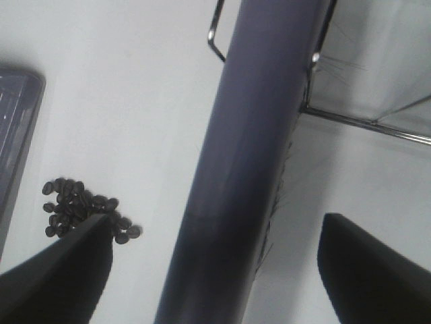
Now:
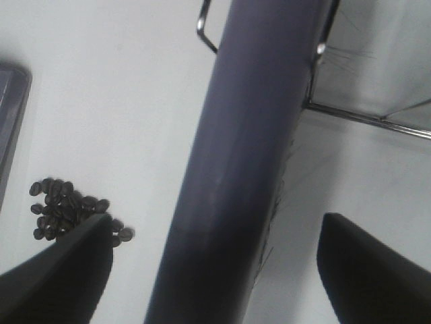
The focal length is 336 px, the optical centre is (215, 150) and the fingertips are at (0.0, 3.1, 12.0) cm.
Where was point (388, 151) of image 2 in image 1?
[380, 153]
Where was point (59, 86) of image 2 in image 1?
[72, 90]
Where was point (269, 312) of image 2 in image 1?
[269, 308]
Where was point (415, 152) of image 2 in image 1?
[404, 154]
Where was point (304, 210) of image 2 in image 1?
[302, 210]
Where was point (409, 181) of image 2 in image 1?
[399, 182]
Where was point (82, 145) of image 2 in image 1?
[93, 146]
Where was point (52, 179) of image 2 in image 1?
[63, 179]
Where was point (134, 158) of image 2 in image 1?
[142, 159]
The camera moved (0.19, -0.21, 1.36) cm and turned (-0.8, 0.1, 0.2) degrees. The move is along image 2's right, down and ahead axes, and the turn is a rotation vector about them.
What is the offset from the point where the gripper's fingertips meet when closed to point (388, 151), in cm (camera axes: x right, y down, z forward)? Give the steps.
Same point in image 1: (380, 153)
Lens distortion: small
With the camera's turn undone = (380, 153) rotated by (0.8, -0.1, -0.2) degrees = (379, 148)
Shift in x = 379 - 388 = -9 px, too small to triangulate
Estimated depth ≈ 18.0 cm
Right of the camera = (x - centre x) · depth / focal length = (388 - 215) · 18.0 / 336 = 9.3 cm
Down from the camera = (y - centre y) · depth / focal length = (151 - 150) · 18.0 / 336 = 0.1 cm
Offset = (right, down, depth) - fingertips = (9.3, 0.1, 18.0) - (0.0, 3.1, 12.0) = (9.3, -3.0, 6.0) cm
Between the fingers? no
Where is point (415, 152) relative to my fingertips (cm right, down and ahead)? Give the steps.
Same point in image 1: (404, 154)
Lens distortion: small, but the parallax is too slight for a reliable depth
Estimated depth ≈ 17.6 cm
Right of the camera ≈ 10.3 cm
Down from the camera ≈ 0.1 cm
Offset = (right, down, depth) - fingertips = (10.3, 0.1, 17.6) - (0.0, 3.1, 12.0) = (10.3, -3.0, 5.6) cm
Between the fingers? no
